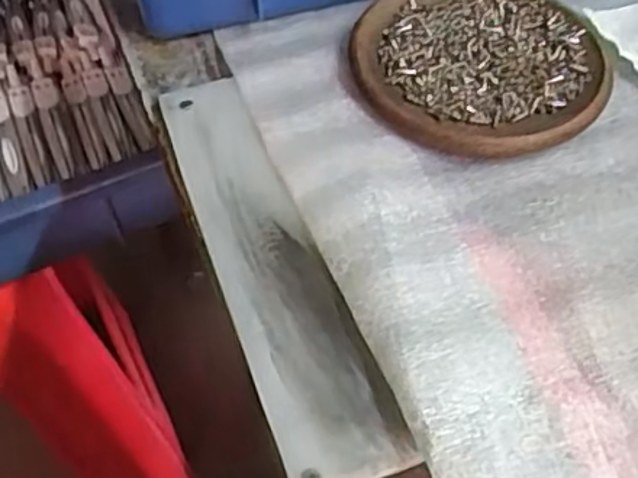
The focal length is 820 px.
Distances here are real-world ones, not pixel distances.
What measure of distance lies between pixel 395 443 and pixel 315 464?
27 millimetres

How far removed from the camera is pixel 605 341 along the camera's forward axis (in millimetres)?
291

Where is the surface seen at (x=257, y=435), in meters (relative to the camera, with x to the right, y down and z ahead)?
(-0.081, 0.259, 1.090)

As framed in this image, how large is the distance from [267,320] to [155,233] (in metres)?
0.766

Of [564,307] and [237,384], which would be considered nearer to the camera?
[564,307]

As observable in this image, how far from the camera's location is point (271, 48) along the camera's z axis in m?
0.393

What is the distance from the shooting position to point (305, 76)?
0.375 meters

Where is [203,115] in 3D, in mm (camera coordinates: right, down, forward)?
(-51, -54, 363)

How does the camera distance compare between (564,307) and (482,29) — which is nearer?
(564,307)

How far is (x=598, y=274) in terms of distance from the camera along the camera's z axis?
31.0cm

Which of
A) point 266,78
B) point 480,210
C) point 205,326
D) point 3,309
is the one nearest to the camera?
point 480,210

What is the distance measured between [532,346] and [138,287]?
84.1 cm

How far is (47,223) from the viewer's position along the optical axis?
0.485m

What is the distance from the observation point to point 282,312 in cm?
30.2

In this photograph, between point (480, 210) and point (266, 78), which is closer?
point (480, 210)

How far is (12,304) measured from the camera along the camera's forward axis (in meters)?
0.538

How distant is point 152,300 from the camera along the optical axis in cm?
107.5

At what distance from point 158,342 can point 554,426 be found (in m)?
0.869

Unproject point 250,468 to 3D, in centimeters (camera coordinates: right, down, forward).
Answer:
(-9.0, 30.0, 108.2)

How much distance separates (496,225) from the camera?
12.74 inches

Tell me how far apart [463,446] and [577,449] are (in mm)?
39

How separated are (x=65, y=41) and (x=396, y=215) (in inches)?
14.50

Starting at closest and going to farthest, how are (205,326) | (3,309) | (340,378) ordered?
1. (340,378)
2. (3,309)
3. (205,326)
